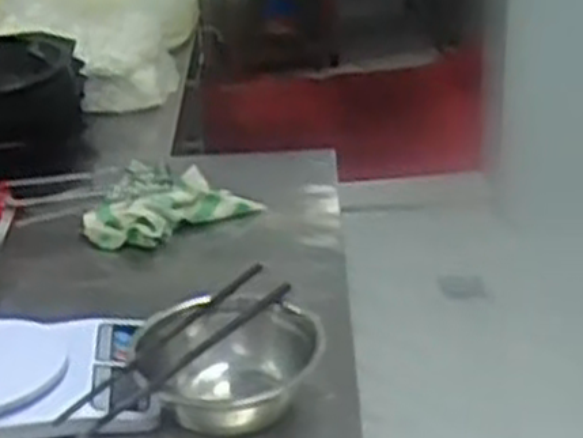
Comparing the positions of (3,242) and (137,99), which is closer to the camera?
(3,242)

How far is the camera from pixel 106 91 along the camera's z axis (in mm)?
1374

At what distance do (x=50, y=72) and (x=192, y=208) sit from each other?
0.880 feet

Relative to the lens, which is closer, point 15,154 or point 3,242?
point 3,242

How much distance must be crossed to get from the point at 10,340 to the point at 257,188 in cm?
42.1

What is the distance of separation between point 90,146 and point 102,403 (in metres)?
0.585

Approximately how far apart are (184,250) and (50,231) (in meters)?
0.141

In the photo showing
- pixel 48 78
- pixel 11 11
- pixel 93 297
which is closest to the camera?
pixel 93 297

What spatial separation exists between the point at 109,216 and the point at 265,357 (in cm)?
29.4

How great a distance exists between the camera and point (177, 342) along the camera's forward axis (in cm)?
83.8

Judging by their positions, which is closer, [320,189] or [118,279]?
[118,279]

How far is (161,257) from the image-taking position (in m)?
1.071

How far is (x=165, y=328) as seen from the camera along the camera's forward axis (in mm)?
857

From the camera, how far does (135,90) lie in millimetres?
1412

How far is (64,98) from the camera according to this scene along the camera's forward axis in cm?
124.8

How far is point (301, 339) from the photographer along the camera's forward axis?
85.5 cm

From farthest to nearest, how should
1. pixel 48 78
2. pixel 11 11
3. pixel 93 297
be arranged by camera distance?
pixel 11 11
pixel 48 78
pixel 93 297

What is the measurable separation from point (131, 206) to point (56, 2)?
41.8cm

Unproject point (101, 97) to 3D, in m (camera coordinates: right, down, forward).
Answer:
(-0.242, -0.154, 1.375)

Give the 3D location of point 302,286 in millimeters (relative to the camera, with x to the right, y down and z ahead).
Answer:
(10, 60, 966)

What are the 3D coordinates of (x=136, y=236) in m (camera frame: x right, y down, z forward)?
(-0.155, 0.017, 1.084)

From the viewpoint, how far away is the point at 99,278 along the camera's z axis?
1055 millimetres

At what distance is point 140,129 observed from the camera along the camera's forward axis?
4.676 feet
